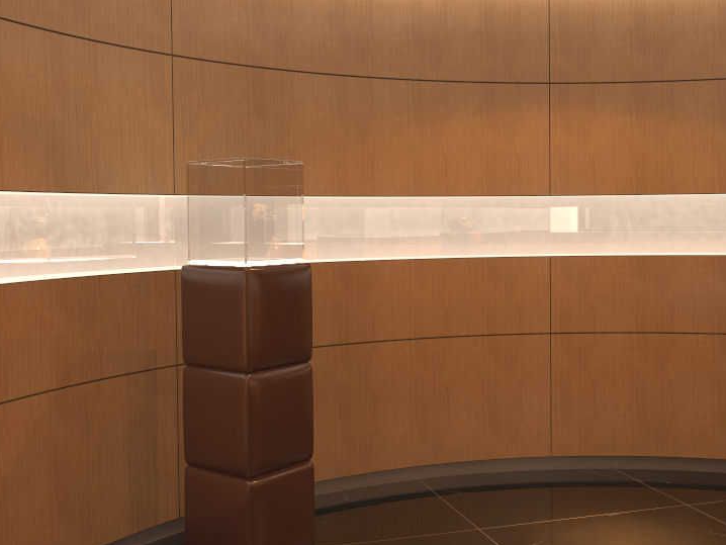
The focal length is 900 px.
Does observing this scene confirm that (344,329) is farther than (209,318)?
Yes

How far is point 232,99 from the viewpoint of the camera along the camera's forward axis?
5056 millimetres

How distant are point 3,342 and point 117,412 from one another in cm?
83

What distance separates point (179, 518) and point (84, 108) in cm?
227

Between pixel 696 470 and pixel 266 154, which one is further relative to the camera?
pixel 696 470

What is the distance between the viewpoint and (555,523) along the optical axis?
5063 millimetres

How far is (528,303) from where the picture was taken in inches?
235

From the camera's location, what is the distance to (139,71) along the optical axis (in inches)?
181

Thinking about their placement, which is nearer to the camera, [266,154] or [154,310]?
[154,310]

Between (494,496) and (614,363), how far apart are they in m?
1.25

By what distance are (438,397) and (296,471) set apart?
1728mm

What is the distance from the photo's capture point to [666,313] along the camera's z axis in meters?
5.95

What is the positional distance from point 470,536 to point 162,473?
1.68 metres

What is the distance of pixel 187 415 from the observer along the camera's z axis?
4358 mm

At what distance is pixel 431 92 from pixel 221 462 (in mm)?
2778

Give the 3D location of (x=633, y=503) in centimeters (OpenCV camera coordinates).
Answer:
(161, 137, 540)

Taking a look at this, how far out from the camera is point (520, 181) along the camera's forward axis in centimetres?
592

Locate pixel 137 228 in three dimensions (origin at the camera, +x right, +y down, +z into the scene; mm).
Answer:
(-1165, -230, 4623)

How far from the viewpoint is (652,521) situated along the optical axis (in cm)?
507

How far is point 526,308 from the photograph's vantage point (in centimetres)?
598

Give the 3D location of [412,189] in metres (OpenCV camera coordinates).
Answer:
(0.31, -0.53, 5.74)

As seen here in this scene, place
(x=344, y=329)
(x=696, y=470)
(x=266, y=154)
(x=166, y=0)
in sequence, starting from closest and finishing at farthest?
(x=166, y=0) < (x=266, y=154) < (x=344, y=329) < (x=696, y=470)

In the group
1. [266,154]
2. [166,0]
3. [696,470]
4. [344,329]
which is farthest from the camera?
[696,470]
